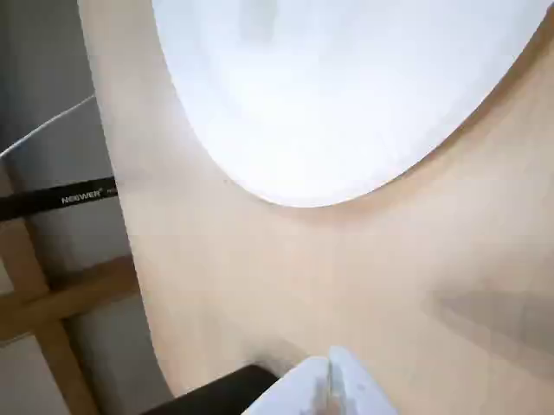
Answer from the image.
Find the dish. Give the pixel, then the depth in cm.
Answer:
(x=346, y=96), 11 centimeters
